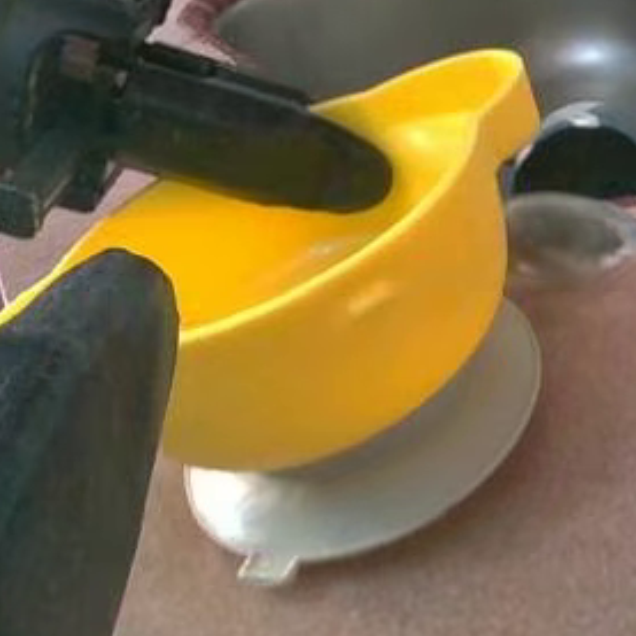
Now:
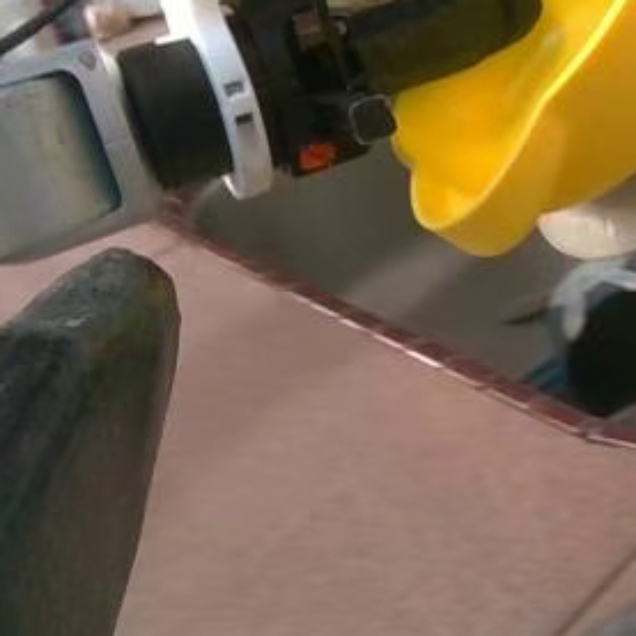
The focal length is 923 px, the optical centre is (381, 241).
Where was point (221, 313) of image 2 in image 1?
hidden
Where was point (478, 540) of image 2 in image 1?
hidden
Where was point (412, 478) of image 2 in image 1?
hidden
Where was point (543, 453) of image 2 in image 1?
hidden
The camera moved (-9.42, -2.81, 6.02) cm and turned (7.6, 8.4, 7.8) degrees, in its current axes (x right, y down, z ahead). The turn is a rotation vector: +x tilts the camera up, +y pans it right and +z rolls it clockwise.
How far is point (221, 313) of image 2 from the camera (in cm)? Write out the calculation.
Same point in image 1: hidden, so can't triangulate
Depth by eye ≈ 38.8 cm
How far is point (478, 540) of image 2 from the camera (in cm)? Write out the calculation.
Same point in image 1: hidden, so can't triangulate
Depth by eye ≈ 24.5 cm
